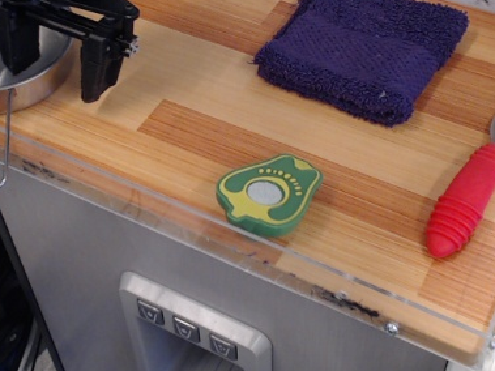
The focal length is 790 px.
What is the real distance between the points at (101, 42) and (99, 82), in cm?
2.9
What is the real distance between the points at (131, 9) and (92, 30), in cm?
2.6
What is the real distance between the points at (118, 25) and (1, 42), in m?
0.078
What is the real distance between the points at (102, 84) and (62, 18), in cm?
4.7
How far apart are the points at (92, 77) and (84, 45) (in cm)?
2.1
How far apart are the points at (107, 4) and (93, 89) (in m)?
0.053
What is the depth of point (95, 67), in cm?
45.5
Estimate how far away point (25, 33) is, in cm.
48.7
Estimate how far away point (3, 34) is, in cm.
47.2
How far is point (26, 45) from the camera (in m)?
0.493
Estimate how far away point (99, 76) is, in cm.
46.0
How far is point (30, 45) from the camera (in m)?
0.497
